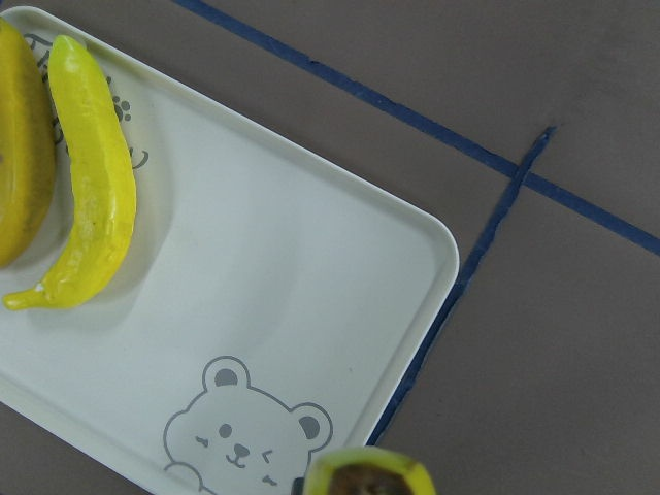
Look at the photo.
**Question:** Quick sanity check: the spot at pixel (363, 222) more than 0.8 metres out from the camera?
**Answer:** No

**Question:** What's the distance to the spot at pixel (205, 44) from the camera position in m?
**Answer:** Maybe 0.345 metres.

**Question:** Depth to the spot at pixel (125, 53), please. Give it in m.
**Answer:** Approximately 0.352 metres.

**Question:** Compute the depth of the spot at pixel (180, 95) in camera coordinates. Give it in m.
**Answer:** 0.345 metres, roughly.

